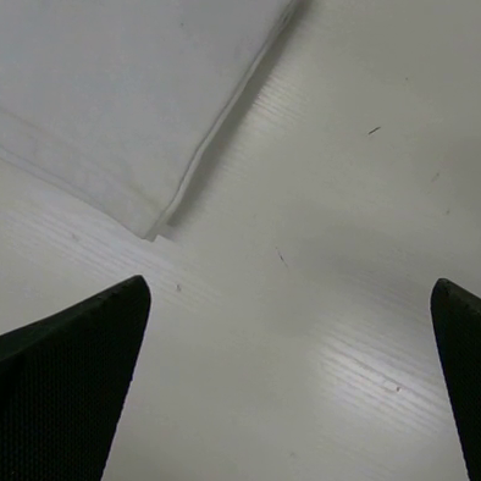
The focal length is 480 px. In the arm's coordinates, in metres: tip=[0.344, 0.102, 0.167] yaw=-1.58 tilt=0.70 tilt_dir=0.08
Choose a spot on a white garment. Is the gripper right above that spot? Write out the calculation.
White garment: at (92, 59)
Spot straight below the gripper: (317, 215)
Offset right in the image ≈ -0.136 m
Offset up in the image ≈ 0.094 m
Image right, in the arm's axes = (cos(yaw), sin(yaw)) = (cos(-1.58), sin(-1.58)) = (-0.009, -1.000)
Image up, in the arm's axes = (-sin(yaw), cos(yaw)) = (1.000, -0.009)
Move = offset right · image right + offset up · image up = -0.136 · (-0.009, -1.000) + 0.094 · (1.000, -0.009) = (0.095, 0.135) m
New position = tip + move = (0.344, 0.102) + (0.095, 0.135) = (0.439, 0.237) m
Length of the move = √(0.095² + 0.135²) = 0.165 m
Lined up (within 0.02 m)? 0.165 ≥ 0.02, so no
